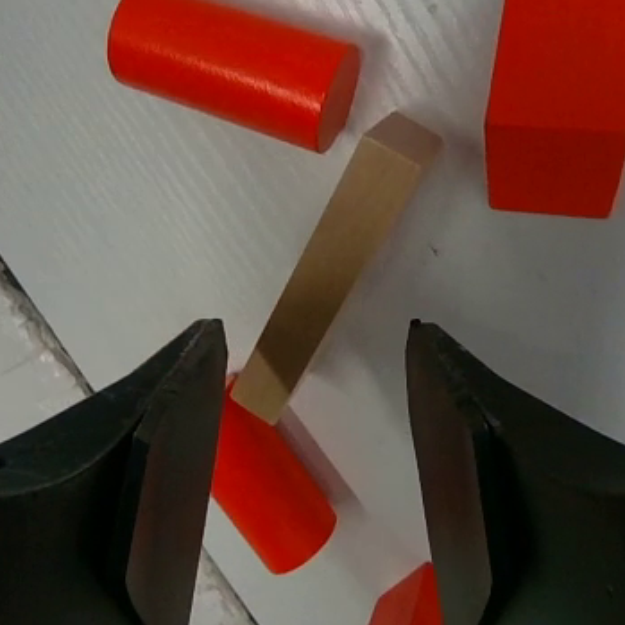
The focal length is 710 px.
Suppose the photo is turned upside down. Does the tan stick @ (341, 249) end up nearer the top than the red cylinder @ (233, 65)?
A) no B) yes
B
Knock the tan stick @ (341, 249) into the red cylinder @ (233, 65): which way does the red cylinder @ (233, 65) go on camera, left or right?
A) right B) left
B
Camera's view: is rightward or leftward the way to push the red cylinder @ (233, 65) so it ends up touching the tan stick @ (341, 249)?
A) rightward B) leftward
A
